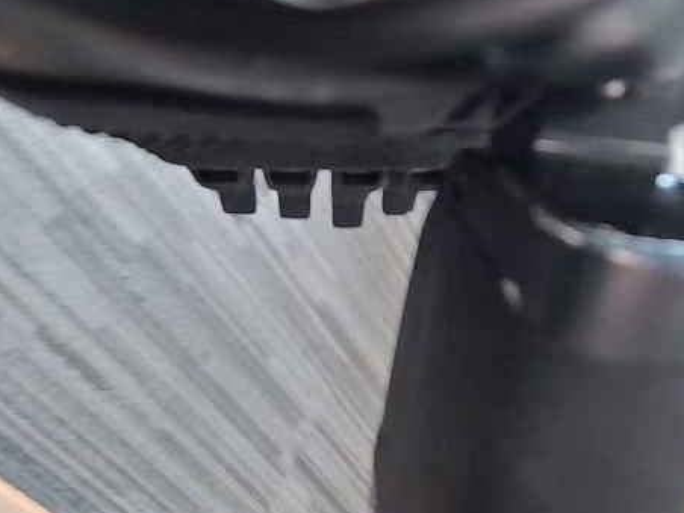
| farther item, the spot at pixel (217, 185) vs the spot at pixel (454, 198) | The spot at pixel (217, 185). |
| distance from camera to the spot at pixel (436, 27) | 4.7 cm. |
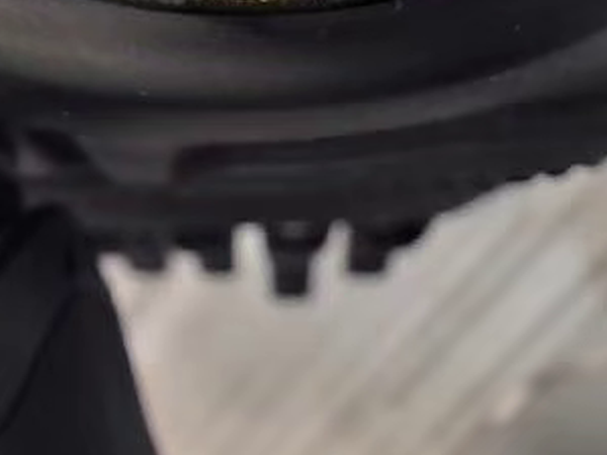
| farther item, the spot at pixel (434, 96) vs the spot at pixel (593, 227) | The spot at pixel (593, 227). |
| distance from camera to the spot at pixel (102, 362) | 6.7 cm. |
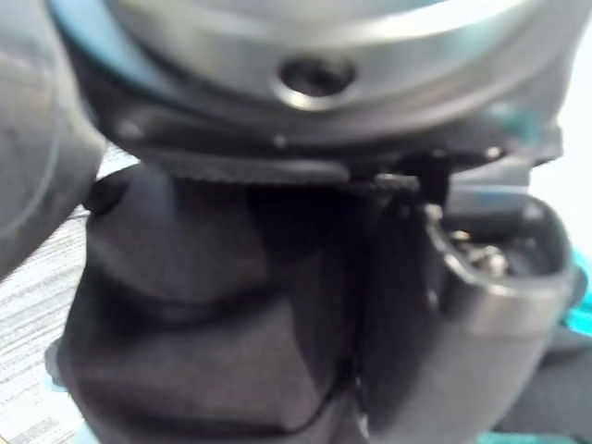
| distance from camera to the spot at pixel (440, 405) | 6.2 cm. |
